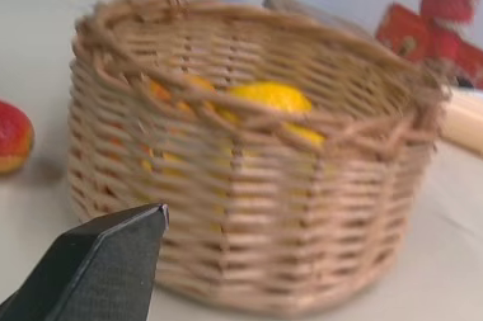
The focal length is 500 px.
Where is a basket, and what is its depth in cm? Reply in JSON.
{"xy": [287, 220], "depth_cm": 21.8}
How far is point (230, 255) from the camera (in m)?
0.225
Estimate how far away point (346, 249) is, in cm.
24.2
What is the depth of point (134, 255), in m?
0.083
